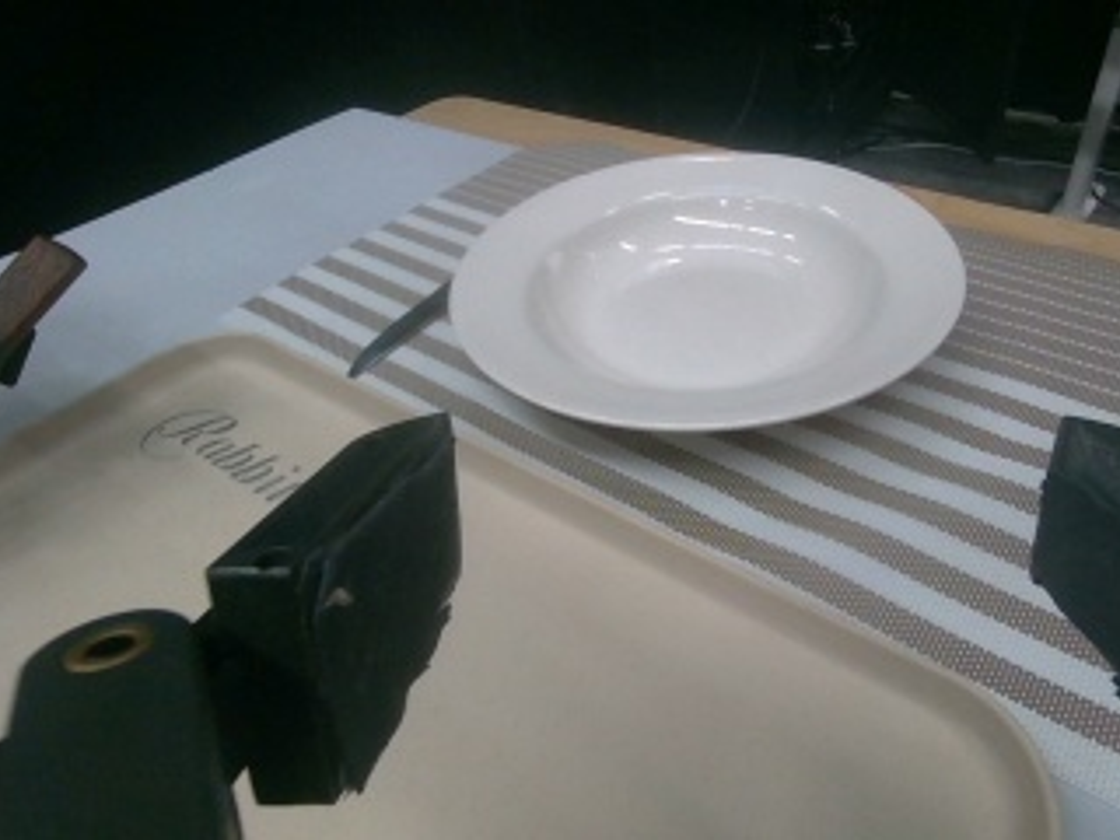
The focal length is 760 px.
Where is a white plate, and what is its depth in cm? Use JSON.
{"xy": [705, 292], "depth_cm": 35.6}
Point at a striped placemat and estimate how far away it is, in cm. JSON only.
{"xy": [869, 498], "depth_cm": 26.5}
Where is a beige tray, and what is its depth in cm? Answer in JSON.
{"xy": [642, 705], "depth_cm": 21.2}
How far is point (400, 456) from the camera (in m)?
0.078
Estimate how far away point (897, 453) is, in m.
0.280
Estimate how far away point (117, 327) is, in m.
0.384
